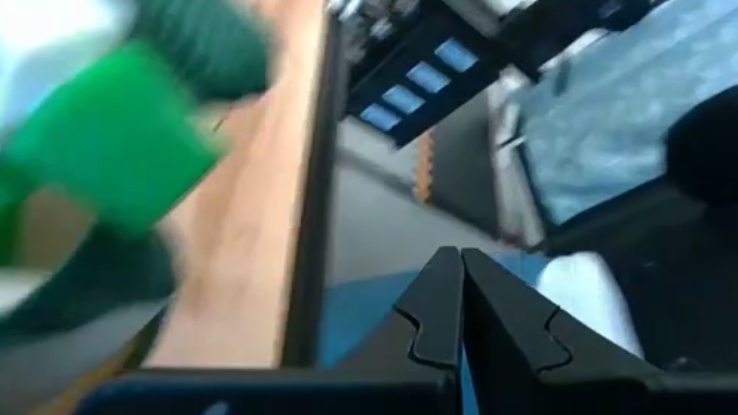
[request] I'd like the distance from the camera to the spot at (306, 14).
A) 1.02 m
B) 0.59 m
C) 0.34 m
[reply] C
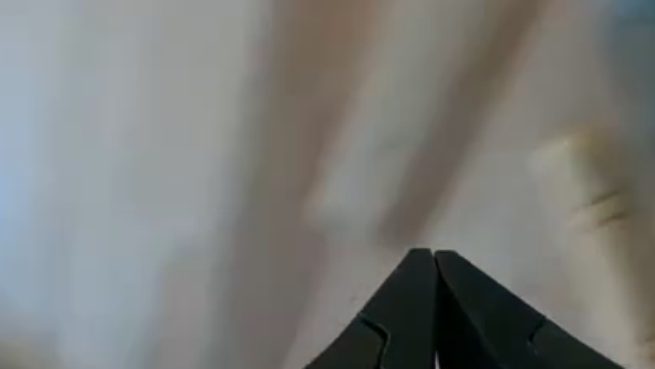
[request] I'd like the distance from the camera to the spot at (180, 287).
A) 0.25 m
B) 0.15 m
C) 0.09 m
D) 0.05 m
[reply] A
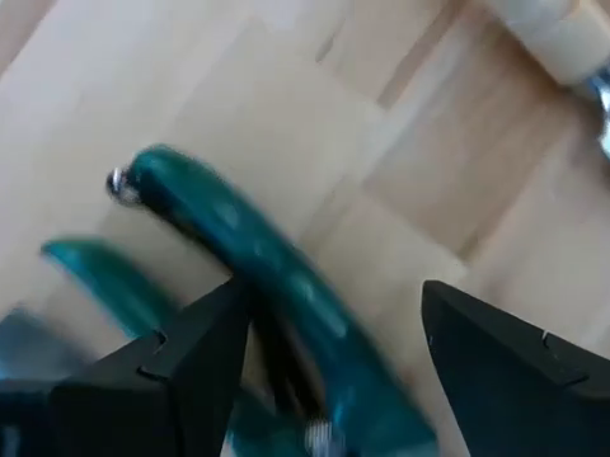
[request] I'd like the distance from the camera to the spot at (5, 166).
A) 0.41 m
B) 0.25 m
C) 0.16 m
D) 0.10 m
[reply] D
